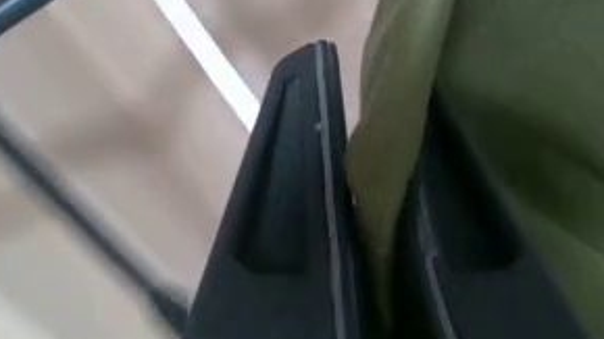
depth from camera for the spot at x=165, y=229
32.9 inches.
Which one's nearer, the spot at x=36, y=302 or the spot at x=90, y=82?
The spot at x=90, y=82.
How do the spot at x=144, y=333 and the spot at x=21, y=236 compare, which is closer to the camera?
The spot at x=21, y=236.
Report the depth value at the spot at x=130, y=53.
27.8 inches.
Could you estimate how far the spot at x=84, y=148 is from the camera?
29.2 inches.
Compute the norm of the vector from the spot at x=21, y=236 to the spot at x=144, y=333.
9.2 inches.
